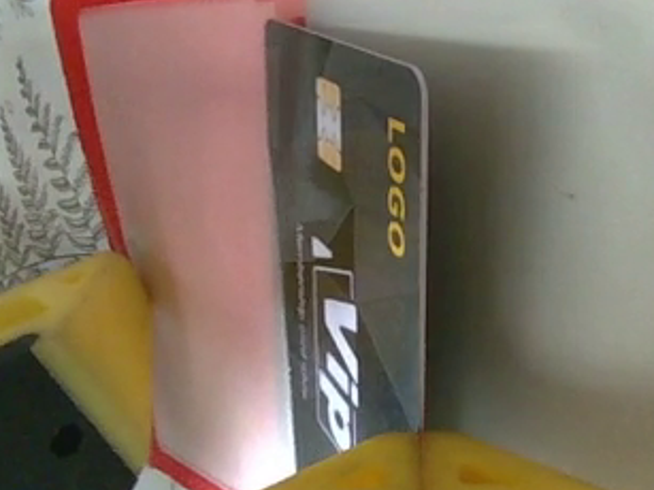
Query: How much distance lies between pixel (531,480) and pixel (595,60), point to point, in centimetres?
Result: 4.3 centimetres
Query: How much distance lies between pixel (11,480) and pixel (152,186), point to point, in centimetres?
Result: 5.9 centimetres
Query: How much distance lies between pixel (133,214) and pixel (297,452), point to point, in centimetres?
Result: 7.3 centimetres
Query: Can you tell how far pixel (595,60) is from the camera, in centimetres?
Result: 8.5 centimetres
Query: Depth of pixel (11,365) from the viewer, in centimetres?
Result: 14.0 centimetres
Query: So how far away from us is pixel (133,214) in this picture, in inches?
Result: 7.1 inches
